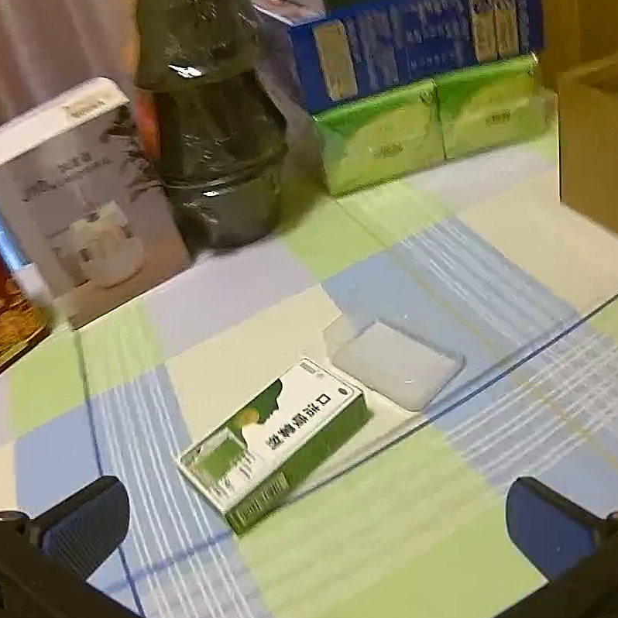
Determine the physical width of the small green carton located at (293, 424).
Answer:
Maybe 0.059 meters.
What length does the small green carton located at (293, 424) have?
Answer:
Estimated 0.112 meters.
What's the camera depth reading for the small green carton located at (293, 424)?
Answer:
The depth is 0.346 meters.
